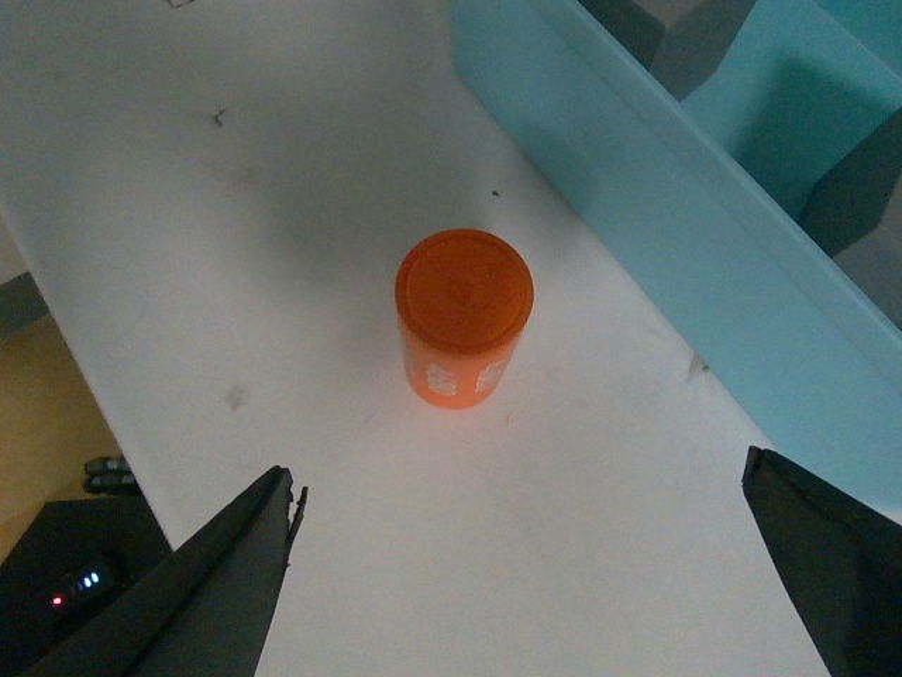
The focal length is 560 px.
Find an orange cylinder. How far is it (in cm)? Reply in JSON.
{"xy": [465, 282], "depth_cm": 17.8}
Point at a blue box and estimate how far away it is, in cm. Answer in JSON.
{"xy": [799, 346], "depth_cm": 19.2}
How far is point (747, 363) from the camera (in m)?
0.229
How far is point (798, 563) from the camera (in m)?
0.088
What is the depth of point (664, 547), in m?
0.236
